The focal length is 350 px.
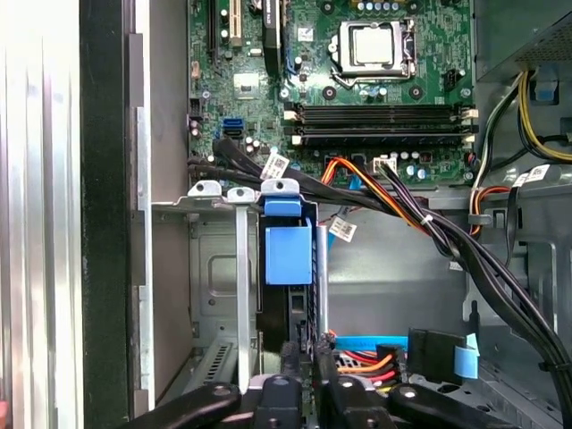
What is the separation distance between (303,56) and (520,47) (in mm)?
165

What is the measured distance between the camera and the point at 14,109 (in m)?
0.317

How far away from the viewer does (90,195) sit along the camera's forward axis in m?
0.143

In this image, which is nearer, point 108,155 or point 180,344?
point 108,155

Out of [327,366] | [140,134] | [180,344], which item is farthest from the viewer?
[180,344]

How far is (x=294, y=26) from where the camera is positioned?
0.305 meters

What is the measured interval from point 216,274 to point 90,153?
0.617 ft

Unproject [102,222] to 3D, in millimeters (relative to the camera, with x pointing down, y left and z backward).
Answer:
(1, 75, -143)

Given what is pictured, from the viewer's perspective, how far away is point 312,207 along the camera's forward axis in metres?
0.172

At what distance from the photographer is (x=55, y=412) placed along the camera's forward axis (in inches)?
12.41

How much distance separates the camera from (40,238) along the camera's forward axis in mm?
315

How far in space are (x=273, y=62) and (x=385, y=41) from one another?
11.1cm

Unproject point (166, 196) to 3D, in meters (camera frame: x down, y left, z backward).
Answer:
(-0.015, 0.080, -0.235)

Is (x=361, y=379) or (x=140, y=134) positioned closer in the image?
(x=361, y=379)

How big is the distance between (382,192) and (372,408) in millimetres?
181

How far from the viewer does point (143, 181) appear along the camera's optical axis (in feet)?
0.493

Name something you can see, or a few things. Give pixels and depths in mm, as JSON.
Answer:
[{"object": "disk", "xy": [286, 259], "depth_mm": 161}]

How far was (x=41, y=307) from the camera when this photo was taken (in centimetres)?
31.5
